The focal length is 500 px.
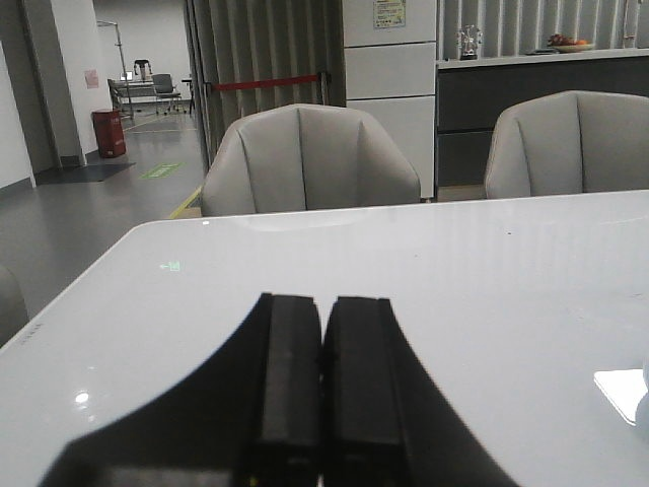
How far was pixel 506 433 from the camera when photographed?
36.3 cm

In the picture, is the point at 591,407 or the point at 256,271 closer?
the point at 591,407

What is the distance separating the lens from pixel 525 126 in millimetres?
1091

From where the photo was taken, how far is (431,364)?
44.8cm

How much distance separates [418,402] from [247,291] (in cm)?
54.9

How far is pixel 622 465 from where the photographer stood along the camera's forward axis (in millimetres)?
329

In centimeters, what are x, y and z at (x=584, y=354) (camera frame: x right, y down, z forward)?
(23.2, 11.9, 44.9)

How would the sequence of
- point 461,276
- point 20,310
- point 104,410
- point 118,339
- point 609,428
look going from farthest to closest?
1. point 20,310
2. point 461,276
3. point 118,339
4. point 104,410
5. point 609,428

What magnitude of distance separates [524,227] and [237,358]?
2.489ft

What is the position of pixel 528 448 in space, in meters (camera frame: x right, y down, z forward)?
(0.141, 0.158, 0.349)

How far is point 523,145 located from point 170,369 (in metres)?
0.894

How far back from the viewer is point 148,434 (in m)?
0.067

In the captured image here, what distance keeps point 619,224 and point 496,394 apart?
1.594 ft

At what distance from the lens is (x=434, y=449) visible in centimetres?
7.2

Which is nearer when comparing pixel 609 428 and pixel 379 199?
pixel 609 428

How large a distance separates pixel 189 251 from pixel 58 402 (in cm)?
35.0

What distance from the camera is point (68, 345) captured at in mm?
521

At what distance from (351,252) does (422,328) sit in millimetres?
228

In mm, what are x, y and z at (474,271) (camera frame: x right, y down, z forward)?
(189, 64, 633)

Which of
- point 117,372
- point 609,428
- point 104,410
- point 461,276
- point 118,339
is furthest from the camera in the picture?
point 461,276

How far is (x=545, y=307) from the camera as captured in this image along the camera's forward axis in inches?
21.05

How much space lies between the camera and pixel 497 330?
19.56 inches
